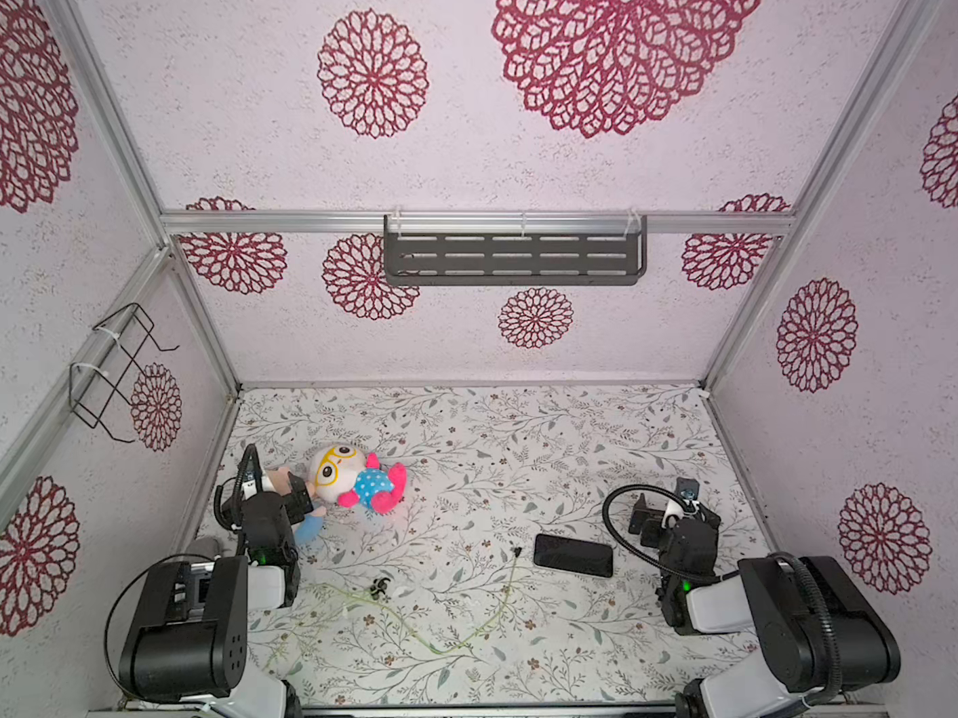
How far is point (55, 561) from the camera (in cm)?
72.2
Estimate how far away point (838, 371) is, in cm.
88.6
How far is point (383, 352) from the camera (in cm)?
120.7
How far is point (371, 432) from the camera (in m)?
1.145
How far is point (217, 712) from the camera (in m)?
0.537
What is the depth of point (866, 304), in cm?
83.3
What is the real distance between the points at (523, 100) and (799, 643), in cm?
82.7
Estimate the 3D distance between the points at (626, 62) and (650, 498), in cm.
76.5
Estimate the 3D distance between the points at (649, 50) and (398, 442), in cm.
81.5
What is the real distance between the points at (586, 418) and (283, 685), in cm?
82.6
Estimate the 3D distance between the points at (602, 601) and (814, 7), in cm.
96.2
